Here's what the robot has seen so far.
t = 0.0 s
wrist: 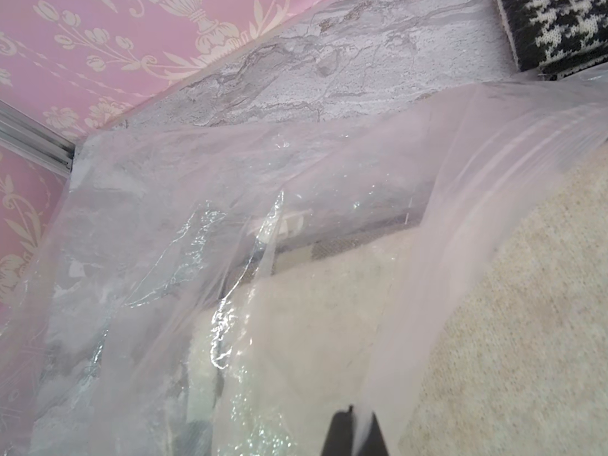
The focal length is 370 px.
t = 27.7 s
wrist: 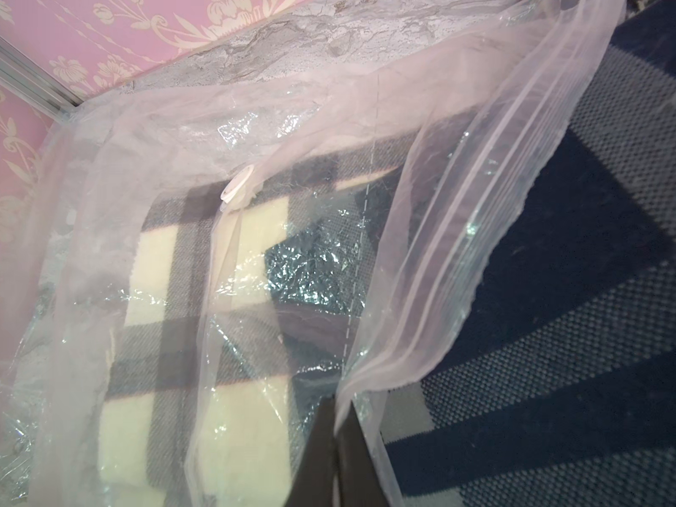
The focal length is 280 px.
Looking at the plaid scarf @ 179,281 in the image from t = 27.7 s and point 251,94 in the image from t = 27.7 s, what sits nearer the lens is the plaid scarf @ 179,281 in the image from t = 27.7 s.
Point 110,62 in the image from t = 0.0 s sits 552 mm from the camera.
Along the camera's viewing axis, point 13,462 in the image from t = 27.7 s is 271 mm out.
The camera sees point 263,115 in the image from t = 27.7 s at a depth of 325 mm.
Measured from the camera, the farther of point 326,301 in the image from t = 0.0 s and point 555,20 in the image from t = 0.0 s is point 555,20 in the image from t = 0.0 s.
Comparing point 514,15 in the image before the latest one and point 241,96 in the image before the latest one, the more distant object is point 241,96 in the image before the latest one.
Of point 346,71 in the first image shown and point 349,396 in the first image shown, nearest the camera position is point 349,396 in the first image shown.
